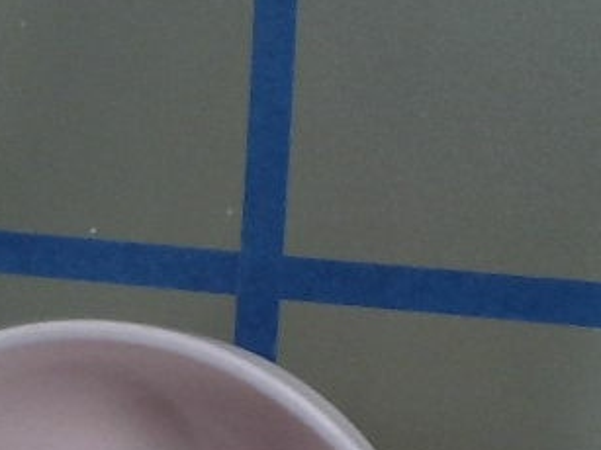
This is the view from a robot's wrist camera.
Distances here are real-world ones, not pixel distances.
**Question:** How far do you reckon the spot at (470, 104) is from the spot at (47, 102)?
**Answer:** ~9.7cm

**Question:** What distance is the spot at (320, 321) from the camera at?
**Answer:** ~20.4cm

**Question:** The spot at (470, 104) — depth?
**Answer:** ~19.5cm

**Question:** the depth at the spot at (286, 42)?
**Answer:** ~20.2cm

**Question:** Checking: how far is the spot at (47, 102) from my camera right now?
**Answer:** ~21.3cm

